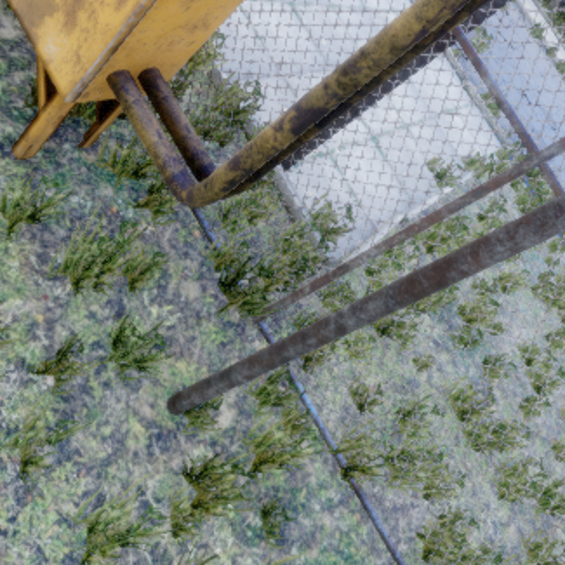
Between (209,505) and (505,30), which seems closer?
(209,505)

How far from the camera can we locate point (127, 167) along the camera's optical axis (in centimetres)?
399

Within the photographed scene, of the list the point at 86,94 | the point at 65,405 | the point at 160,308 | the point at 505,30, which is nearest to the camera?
the point at 86,94

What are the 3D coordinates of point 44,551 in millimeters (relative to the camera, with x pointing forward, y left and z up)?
(3105, 1073, -1202)

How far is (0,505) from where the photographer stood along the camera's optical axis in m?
3.05

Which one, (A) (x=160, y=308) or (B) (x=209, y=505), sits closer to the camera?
(B) (x=209, y=505)

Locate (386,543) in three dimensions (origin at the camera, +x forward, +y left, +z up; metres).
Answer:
(4.38, -0.79, -1.82)

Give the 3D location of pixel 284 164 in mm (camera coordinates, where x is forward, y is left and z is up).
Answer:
(5009, -26, 1097)

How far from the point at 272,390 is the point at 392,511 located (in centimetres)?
147

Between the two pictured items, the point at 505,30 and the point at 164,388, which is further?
the point at 505,30

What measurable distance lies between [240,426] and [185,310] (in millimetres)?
848

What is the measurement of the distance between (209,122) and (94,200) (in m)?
1.21

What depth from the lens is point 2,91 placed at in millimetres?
3726

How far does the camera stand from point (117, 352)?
3356mm

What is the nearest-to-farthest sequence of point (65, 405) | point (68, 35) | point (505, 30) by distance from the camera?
point (68, 35) < point (65, 405) < point (505, 30)

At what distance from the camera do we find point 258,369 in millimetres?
3099

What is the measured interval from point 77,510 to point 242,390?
119 cm

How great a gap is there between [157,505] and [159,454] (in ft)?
0.83

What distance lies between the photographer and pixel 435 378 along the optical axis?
5.52 m

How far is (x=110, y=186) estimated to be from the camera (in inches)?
157

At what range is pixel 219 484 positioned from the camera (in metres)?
3.50

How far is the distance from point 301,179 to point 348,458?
2.47 meters

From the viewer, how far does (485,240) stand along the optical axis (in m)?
2.07
